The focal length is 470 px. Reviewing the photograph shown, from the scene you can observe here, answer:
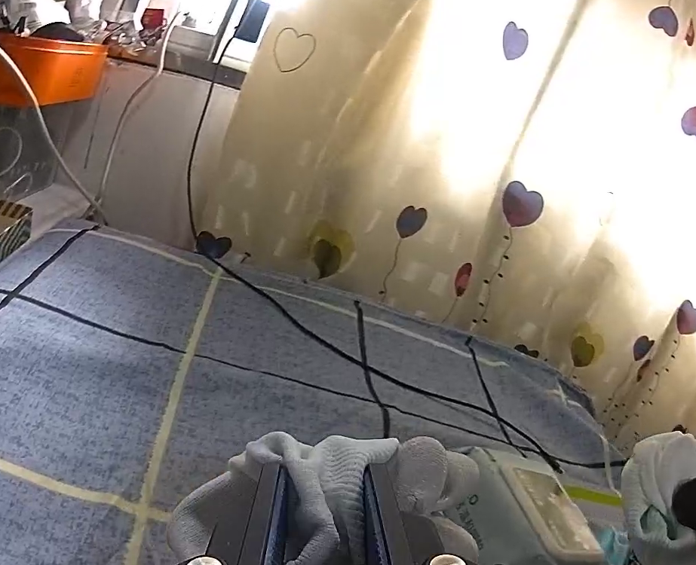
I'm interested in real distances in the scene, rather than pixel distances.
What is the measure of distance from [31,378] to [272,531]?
26.0cm

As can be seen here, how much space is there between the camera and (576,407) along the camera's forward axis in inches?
23.59

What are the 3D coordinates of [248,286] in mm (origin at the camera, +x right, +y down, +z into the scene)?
(-108, 3, 499)

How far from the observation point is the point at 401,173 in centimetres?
55.6

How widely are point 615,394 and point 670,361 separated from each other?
18.6cm

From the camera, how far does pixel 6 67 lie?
1.086 ft

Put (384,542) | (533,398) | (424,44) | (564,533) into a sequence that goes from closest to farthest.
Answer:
(384,542), (564,533), (424,44), (533,398)

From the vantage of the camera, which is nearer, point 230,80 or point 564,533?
point 564,533

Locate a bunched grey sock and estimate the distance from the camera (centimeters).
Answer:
[322,496], 10.2 centimeters

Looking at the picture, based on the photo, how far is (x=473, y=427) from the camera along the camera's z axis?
447 mm

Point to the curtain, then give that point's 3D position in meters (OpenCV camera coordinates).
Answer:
[548, 156], at (0.286, -0.190, 0.608)

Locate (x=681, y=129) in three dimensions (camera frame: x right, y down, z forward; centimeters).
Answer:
(52.3, -26.7, 56.6)

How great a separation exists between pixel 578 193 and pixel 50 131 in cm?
73.9

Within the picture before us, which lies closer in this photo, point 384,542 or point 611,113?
point 384,542

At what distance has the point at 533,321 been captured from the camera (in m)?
0.659

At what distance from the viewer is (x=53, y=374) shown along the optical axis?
0.267 metres

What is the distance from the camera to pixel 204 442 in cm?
28.2

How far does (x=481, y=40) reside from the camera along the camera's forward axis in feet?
1.606

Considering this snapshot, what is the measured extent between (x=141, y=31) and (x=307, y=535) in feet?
2.151

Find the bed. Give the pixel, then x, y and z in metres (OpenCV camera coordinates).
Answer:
[19,383], at (-0.215, 0.058, 0.244)
